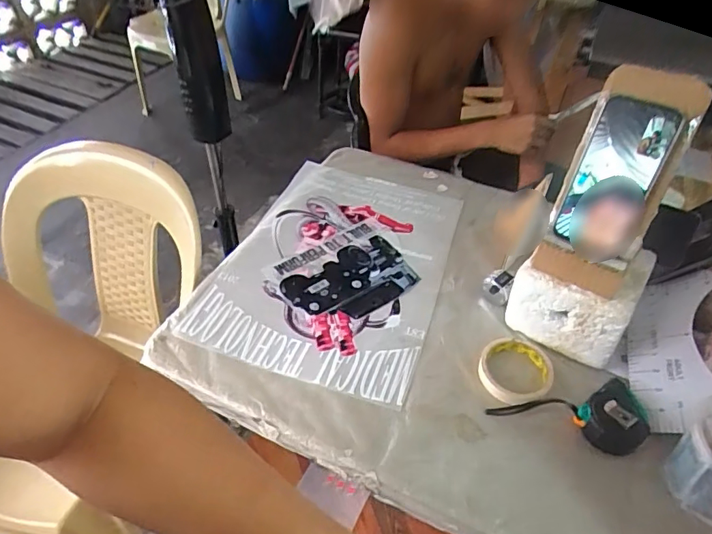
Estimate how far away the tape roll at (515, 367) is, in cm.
64.8
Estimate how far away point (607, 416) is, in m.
0.567
